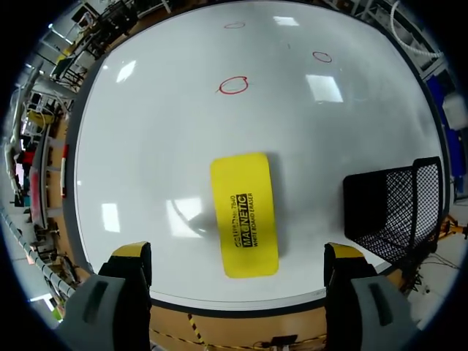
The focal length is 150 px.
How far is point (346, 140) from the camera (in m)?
0.141
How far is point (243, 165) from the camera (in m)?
0.127
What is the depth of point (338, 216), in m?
0.138
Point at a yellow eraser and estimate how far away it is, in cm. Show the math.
Pixel: (241, 182)
Endpoints: (217, 220), (274, 212)
Size in pixels = sqrt((274 - 217)**2 + (220 - 212)**2) = 58 px
Physical size ~ 4.7 cm
Depth = focal length * physical size / size in pixels = 150 * 4.7 / 58 = 12.2 cm
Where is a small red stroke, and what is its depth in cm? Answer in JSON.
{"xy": [239, 78], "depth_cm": 15.9}
